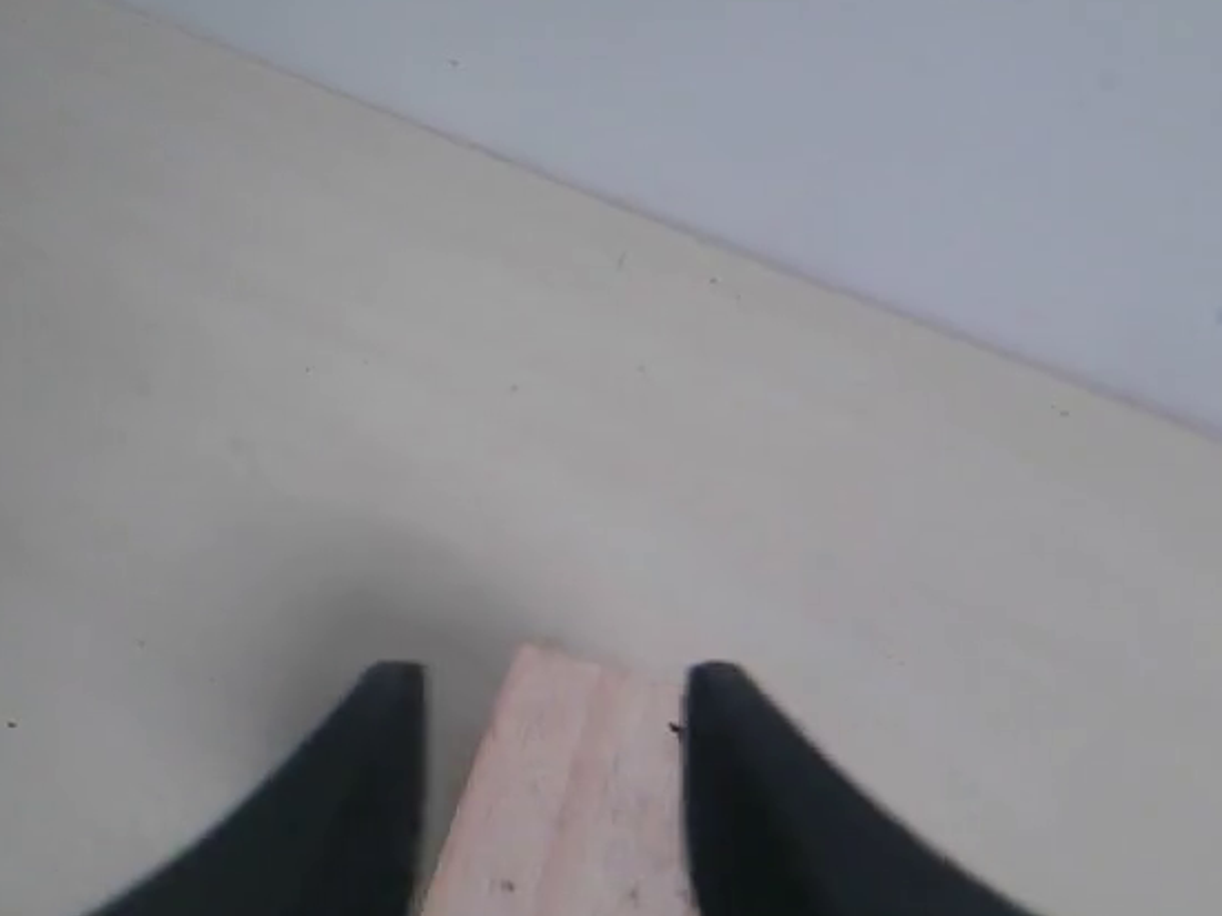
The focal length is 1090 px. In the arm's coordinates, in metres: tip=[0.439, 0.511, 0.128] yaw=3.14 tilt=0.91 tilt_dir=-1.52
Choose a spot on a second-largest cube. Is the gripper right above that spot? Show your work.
Second-largest cube: at (577, 828)
Where the gripper would land: (566, 882)
Gap right in the picture ≈ 0.002 m
Gap up in the picture ≈ 0.010 m
Picture right, in the arm's axes = (cos(yaw), sin(yaw)) = (cos(3.14), sin(3.14)) = (-1.000, 0.002)
Picture up, in the arm's axes = (-sin(yaw), cos(yaw)) = (-0.002, -1.000)
Move = gap right · picture right + gap up · picture up = 0.002 · (-1.000, 0.002) + 0.010 · (-0.002, -1.000) = (-0.002, -0.010) m
Target = tip + move = (0.439, 0.511) + (-0.002, -0.010) = (0.437, 0.501) m
Distance to move = √((-0.002)² + (-0.010)²) = 0.010 m
Lined up (within 0.02 m)? 0.010 < 0.02, so yes
